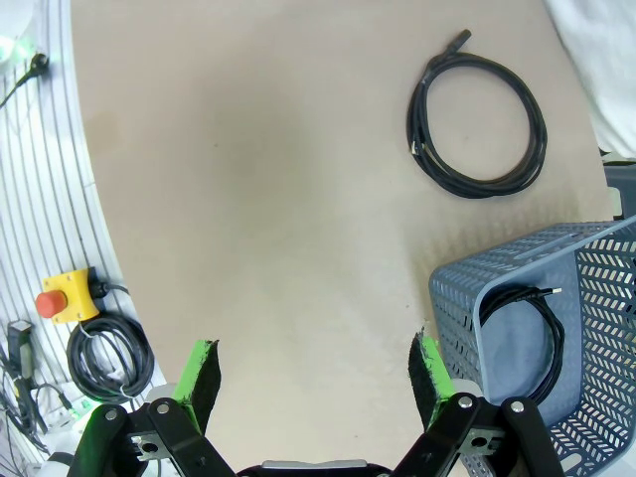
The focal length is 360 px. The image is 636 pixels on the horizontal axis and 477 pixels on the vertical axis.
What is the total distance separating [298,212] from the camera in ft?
1.143

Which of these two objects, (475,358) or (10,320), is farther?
(10,320)

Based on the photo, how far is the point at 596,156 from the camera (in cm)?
35.6

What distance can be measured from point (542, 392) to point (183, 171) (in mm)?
493

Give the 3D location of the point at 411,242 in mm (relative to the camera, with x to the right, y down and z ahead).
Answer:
(96, -3, 356)

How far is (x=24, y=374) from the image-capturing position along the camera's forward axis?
0.468m

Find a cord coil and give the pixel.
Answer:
[110,356]

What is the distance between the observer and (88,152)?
33.3 cm

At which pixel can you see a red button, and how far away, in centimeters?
[48, 304], 39.0 centimeters

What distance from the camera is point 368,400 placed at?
0.371 metres

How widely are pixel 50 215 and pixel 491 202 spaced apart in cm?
63.7

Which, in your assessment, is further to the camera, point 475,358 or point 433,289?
point 433,289

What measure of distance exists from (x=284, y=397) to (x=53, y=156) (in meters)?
0.514

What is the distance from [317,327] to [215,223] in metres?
0.147

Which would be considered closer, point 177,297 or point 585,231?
point 585,231

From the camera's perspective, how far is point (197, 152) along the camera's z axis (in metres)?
0.338

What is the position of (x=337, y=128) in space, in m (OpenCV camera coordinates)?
(0.020, -0.116, 0.342)

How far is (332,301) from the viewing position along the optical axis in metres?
0.358

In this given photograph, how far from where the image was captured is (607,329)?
0.322 m
